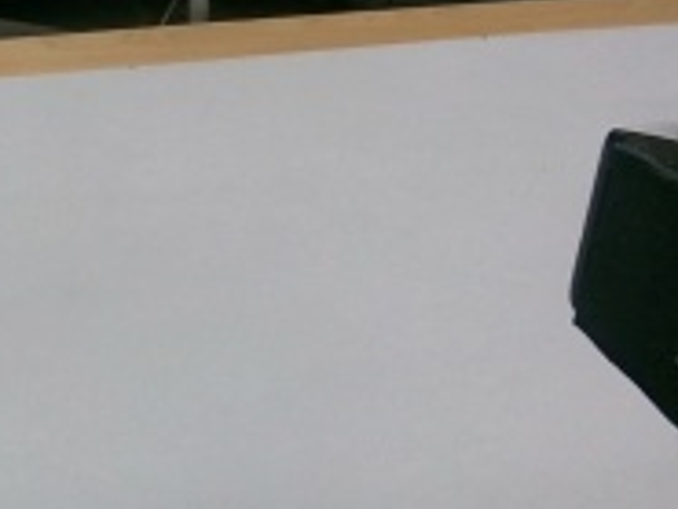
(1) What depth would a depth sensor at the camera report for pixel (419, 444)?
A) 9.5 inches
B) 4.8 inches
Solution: A) 9.5 inches
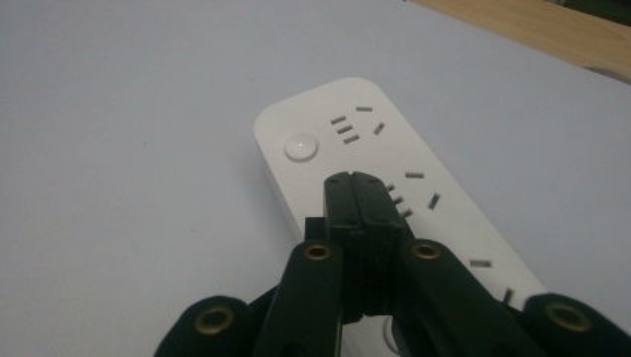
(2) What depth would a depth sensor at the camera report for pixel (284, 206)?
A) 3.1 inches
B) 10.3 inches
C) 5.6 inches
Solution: C) 5.6 inches
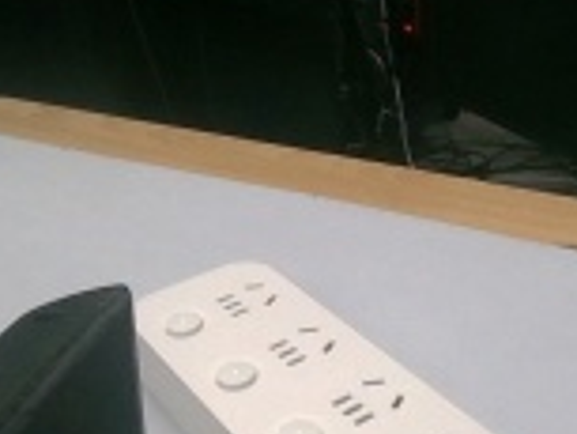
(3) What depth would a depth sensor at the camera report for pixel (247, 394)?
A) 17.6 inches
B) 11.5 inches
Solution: B) 11.5 inches
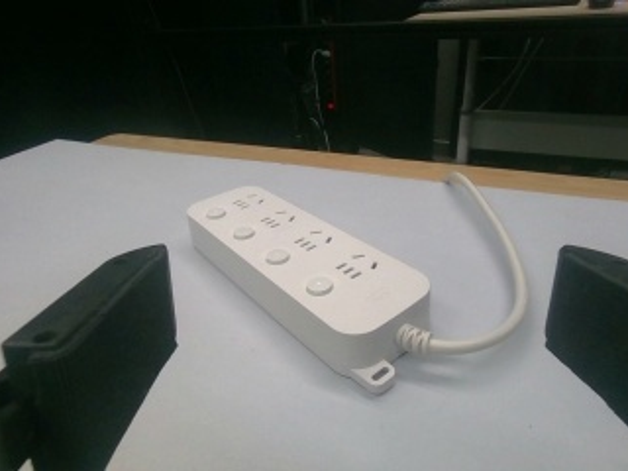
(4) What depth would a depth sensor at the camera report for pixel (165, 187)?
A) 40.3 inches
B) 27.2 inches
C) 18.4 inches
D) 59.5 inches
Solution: C) 18.4 inches
